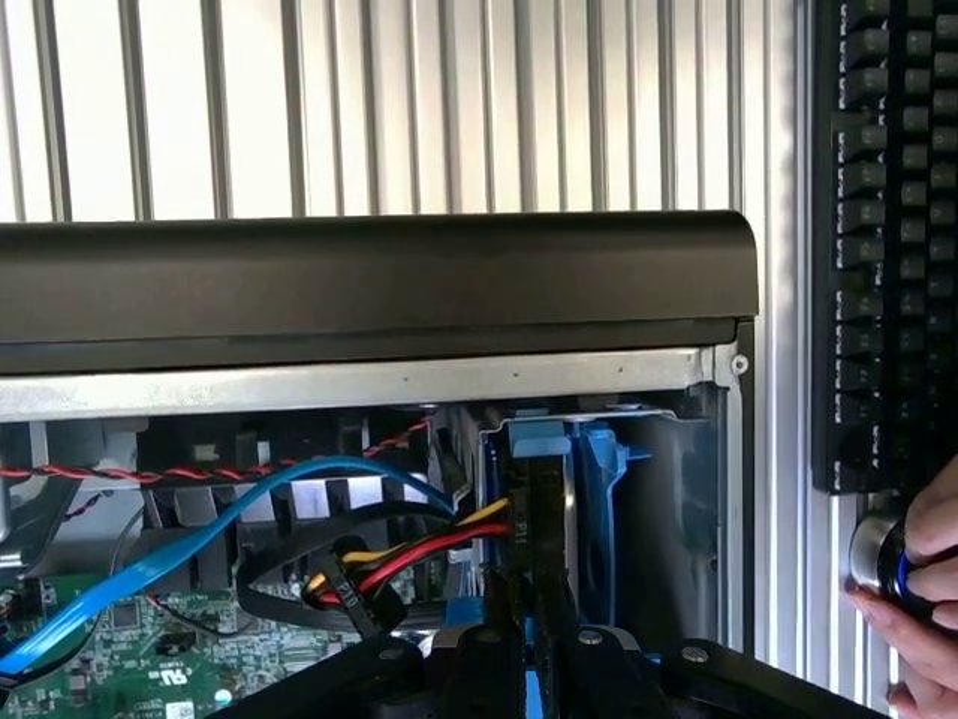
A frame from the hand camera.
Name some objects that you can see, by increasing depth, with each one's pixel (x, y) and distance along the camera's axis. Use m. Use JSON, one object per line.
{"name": "green circuit board", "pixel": [138, 662], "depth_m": 0.292}
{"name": "black keyboard", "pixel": [885, 367], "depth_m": 0.316}

